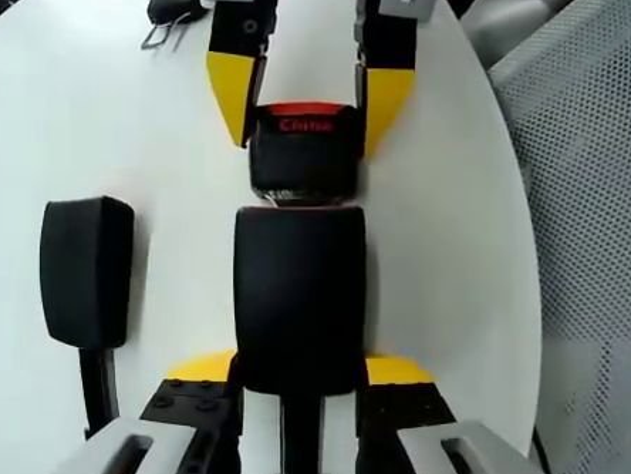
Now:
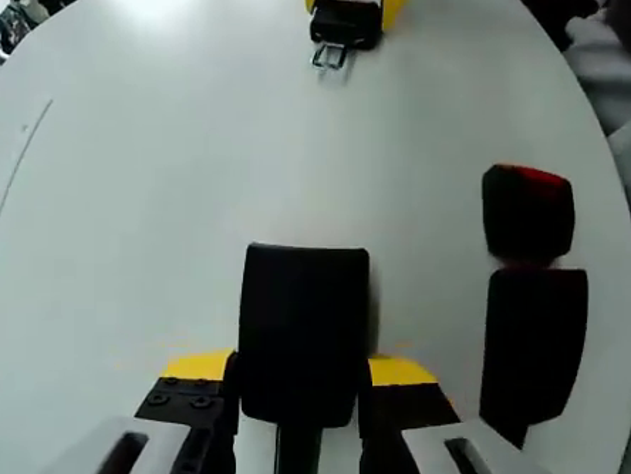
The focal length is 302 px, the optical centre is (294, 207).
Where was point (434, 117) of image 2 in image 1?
hidden
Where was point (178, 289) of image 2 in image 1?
[35, 246]
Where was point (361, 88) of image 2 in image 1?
[178, 62]
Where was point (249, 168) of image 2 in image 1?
[83, 146]
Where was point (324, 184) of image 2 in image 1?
[127, 150]
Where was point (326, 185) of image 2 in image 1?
[127, 151]
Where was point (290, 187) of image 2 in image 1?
[104, 156]
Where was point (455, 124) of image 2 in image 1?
hidden
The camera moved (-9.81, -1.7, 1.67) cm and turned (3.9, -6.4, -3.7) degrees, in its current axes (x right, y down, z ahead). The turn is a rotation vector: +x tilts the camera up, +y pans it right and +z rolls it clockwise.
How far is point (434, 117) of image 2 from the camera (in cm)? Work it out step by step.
In image 1: hidden, so can't triangulate
Depth by eye ≈ 16.8 cm
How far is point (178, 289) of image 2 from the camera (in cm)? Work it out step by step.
In image 1: (35, 246)
Lens distortion: too large to triangulate
Depth by eye ≈ 14.7 cm
